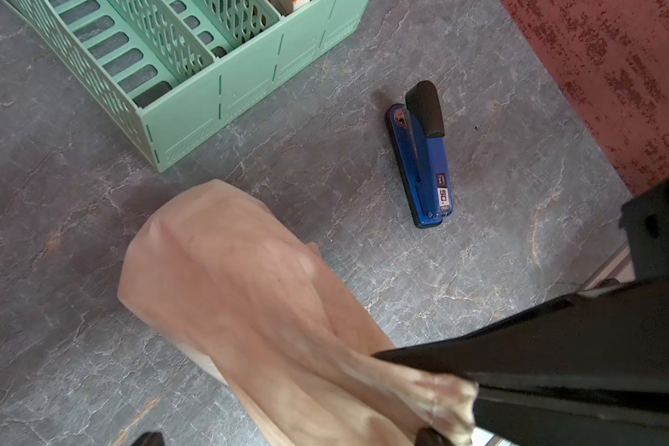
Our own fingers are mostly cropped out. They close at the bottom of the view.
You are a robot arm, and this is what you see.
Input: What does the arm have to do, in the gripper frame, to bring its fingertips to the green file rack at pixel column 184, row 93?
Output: left 89 mm, up 88 mm, forward 239 mm
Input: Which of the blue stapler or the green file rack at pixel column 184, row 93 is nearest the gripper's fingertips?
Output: the green file rack
